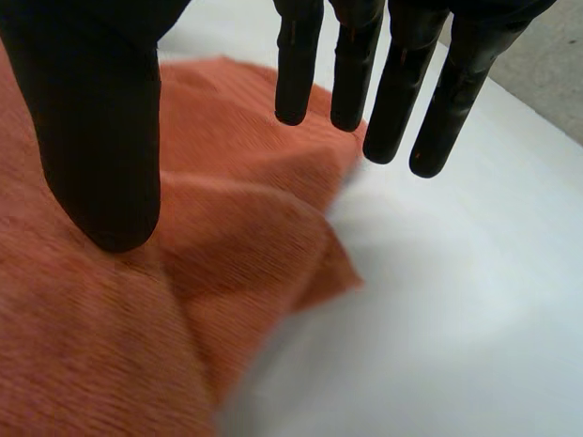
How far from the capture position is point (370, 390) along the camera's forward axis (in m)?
0.16

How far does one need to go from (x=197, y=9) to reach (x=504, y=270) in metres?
0.40

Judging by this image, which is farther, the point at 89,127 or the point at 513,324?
the point at 513,324

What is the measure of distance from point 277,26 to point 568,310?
1.356ft

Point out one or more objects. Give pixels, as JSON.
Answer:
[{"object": "towel", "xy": [106, 349]}]

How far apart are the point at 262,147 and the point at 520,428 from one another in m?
0.20

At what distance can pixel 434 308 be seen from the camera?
0.671 ft

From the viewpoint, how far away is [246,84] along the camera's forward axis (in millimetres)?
267

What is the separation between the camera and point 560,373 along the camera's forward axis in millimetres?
202

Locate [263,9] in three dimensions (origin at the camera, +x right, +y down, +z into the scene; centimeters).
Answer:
(-3.7, -27.3, 47.7)

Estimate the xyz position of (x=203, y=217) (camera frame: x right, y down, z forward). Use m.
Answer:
(-0.039, 0.000, 0.166)

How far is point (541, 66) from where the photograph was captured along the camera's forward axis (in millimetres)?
571

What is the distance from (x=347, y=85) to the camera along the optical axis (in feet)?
0.49

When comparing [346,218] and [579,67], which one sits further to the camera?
[579,67]

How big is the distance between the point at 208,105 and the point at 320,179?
0.286 feet

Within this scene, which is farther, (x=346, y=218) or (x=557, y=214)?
(x=557, y=214)

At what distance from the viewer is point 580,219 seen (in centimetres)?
34.9

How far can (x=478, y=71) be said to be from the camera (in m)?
0.10
